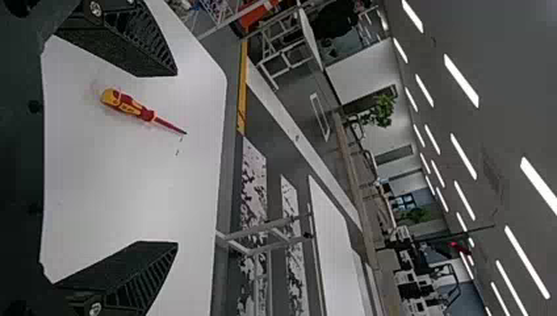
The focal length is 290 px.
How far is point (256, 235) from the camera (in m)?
2.263
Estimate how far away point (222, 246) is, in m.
1.807
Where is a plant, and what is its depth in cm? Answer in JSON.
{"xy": [377, 115], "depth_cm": 873.9}
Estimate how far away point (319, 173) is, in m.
4.646
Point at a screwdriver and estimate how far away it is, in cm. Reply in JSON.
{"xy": [114, 99], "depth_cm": 46.7}
